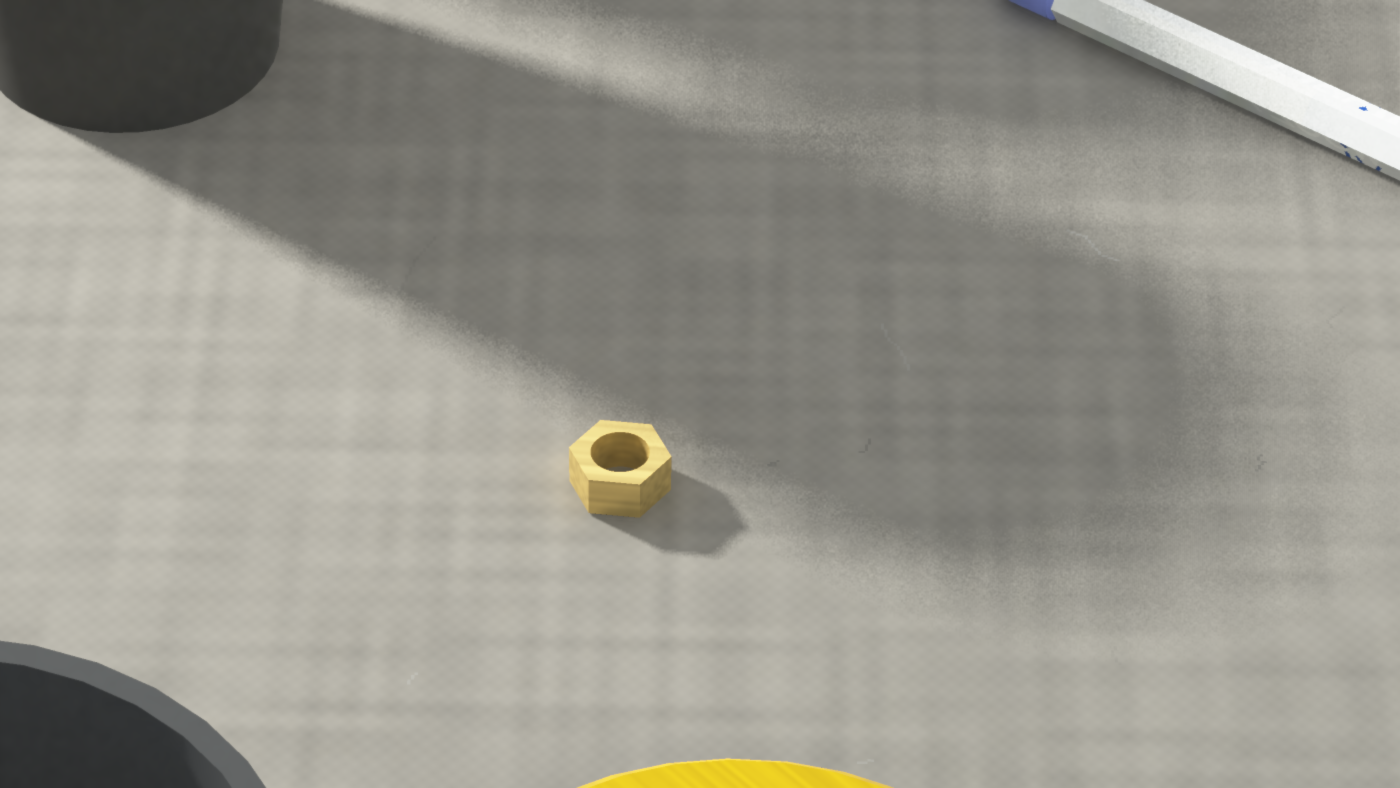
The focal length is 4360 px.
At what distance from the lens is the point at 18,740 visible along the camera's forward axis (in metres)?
0.454

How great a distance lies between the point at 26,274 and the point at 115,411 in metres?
0.035

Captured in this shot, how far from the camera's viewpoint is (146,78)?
2.232 feet

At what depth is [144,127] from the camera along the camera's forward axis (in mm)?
688

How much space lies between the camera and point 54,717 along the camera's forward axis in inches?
17.75

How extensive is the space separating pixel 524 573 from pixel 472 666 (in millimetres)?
20

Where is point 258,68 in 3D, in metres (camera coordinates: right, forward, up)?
(-0.071, 0.696, 0.052)

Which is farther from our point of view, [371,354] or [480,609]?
[371,354]

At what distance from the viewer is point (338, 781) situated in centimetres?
58.5

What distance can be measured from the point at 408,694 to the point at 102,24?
133 millimetres

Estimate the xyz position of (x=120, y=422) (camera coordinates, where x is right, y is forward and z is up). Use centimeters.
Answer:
(-8.5, 63.8, -0.4)

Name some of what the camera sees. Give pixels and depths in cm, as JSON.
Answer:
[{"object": "nut", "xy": [620, 452], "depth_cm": 63.0}]

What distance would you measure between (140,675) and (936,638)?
11.0 centimetres

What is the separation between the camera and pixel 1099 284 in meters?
0.664

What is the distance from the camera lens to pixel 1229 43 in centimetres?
69.5

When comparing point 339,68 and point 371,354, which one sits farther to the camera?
point 339,68

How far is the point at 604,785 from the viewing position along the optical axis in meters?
0.537

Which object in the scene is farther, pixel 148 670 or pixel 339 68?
pixel 339 68
